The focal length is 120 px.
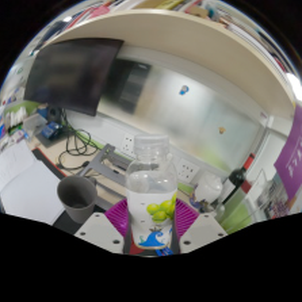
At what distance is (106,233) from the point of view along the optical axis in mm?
66

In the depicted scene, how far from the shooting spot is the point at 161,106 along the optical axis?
0.399 m

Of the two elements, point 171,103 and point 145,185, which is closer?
point 145,185

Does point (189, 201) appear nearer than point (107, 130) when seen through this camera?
Yes

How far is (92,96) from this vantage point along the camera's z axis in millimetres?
364

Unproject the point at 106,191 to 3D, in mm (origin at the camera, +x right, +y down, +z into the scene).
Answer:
(-134, 122, 322)

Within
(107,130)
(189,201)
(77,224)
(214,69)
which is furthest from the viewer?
(107,130)

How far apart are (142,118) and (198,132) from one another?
8.32 inches

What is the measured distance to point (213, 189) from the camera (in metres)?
0.326

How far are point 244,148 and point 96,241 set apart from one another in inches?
20.88

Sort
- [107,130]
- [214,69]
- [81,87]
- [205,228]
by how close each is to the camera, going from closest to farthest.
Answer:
1. [205,228]
2. [214,69]
3. [81,87]
4. [107,130]

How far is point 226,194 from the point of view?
36.0cm

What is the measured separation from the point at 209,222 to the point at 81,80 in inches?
20.12

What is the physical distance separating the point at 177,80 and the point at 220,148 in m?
0.295

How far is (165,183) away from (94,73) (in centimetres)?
43.3

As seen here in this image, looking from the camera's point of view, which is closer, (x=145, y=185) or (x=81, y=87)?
(x=145, y=185)

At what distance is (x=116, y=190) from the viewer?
346 millimetres

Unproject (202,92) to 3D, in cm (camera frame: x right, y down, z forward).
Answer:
(17.8, -20.0, 34.4)

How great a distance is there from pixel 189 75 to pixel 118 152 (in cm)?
40.7

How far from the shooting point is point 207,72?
303 mm

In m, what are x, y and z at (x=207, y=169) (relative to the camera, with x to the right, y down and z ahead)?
(0.224, 0.075, 0.424)

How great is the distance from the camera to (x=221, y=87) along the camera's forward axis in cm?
31.2

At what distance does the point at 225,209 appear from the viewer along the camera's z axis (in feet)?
1.068
